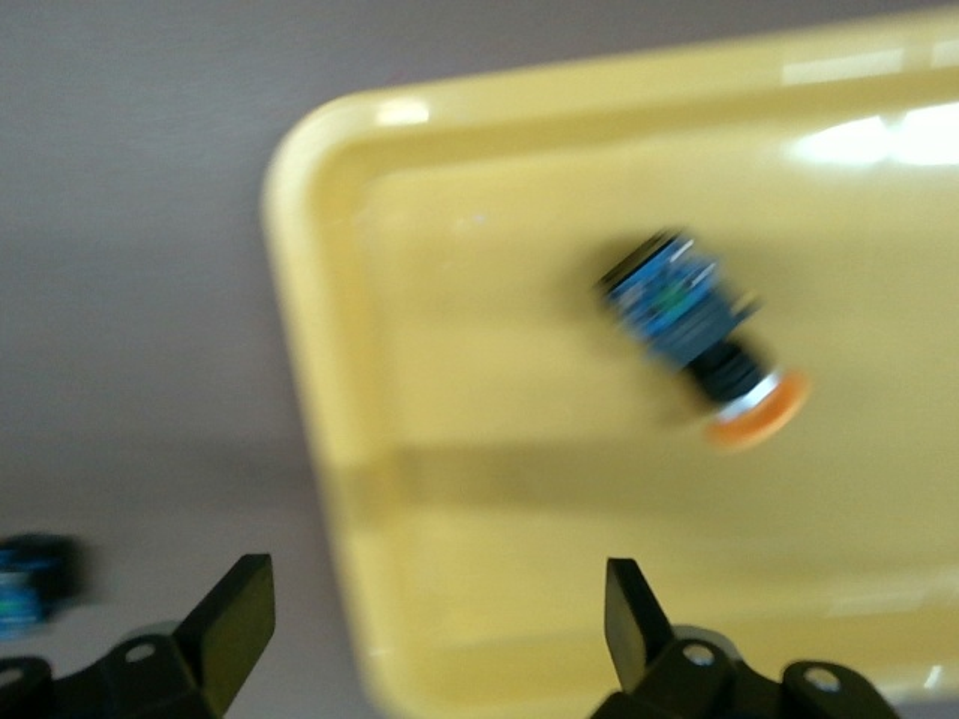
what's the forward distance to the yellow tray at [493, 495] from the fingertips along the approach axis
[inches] 3.6in
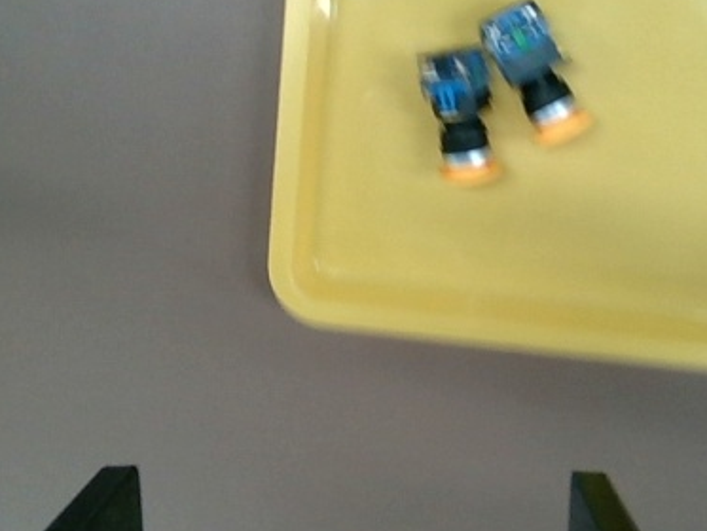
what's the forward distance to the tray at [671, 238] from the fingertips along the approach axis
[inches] 12.2in
